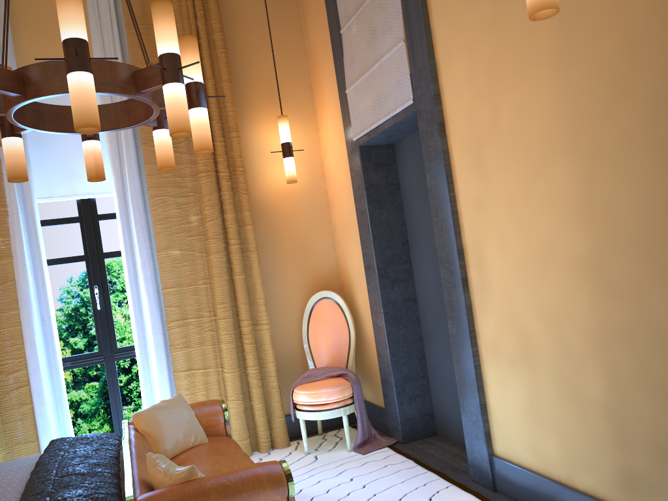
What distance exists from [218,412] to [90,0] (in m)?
3.11

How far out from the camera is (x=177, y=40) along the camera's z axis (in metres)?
2.30

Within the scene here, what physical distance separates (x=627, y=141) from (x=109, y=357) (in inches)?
152

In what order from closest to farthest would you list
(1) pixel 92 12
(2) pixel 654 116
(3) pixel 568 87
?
(2) pixel 654 116
(3) pixel 568 87
(1) pixel 92 12

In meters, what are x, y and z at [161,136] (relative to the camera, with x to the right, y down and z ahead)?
(-0.87, -0.63, 2.90)

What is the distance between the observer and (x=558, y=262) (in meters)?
2.50

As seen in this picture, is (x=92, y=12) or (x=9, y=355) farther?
(x=92, y=12)

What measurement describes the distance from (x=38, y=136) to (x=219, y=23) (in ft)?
5.30

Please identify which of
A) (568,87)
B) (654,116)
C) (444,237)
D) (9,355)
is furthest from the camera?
(9,355)

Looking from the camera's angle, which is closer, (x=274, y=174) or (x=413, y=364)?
(x=413, y=364)

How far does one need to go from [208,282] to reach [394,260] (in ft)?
4.63

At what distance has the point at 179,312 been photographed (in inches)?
169

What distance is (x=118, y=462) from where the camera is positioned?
9.12ft

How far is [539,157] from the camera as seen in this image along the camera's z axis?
2516 millimetres

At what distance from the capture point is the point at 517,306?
2.79m

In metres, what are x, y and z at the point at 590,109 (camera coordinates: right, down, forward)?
(0.99, -0.59, 2.22)

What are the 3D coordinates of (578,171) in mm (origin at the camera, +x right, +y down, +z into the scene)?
(982, -368, 2325)

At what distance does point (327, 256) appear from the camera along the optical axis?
488 cm

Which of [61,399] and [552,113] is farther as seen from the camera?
[61,399]

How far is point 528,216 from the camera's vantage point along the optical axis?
8.64ft

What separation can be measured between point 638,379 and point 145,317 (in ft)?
10.7

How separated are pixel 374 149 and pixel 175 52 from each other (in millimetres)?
2113

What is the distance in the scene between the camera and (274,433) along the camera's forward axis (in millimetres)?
4440
